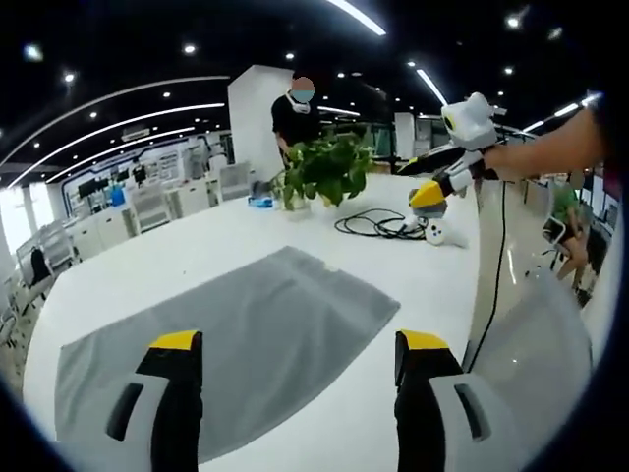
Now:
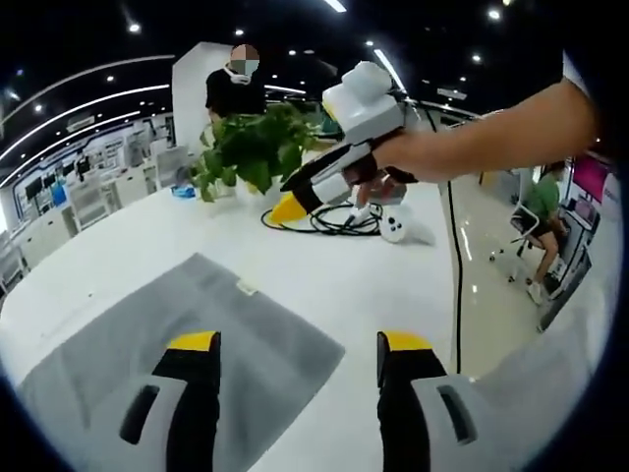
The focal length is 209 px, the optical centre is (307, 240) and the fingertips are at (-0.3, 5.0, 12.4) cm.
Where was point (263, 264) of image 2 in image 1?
[341, 254]
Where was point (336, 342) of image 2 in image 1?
[395, 300]
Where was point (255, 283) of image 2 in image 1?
[336, 266]
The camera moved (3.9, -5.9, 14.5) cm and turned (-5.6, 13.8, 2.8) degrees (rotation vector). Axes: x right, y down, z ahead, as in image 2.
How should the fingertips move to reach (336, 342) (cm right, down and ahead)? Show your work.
Match in image 1: (395, 300)
Lens distortion: small
Without the rotation = (395, 300) rotated by (5.6, -13.8, -2.8) degrees = (341, 272)
Disparity in y = 272 - 342 = -70 px
Pixels from centre = 272 - 240 = 32 px
Depth = (focal length · move down - pixels from centre · move ahead) / disparity = (209 · (-5.9) - 32 · 14.5) / (-70) = (-1233.1 - 464) / (-70) = -1697.1 / (-70) = 24.2 cm
Right of the camera ≈ 3.7 cm
Down from the camera ≈ 13.1 cm
Offset = (right, down, depth) - fingertips = (3.7, 13.1, 24.2) - (-0.3, 5.0, 12.4) = (4.0, 8.1, 11.8) cm
Between the fingers? no
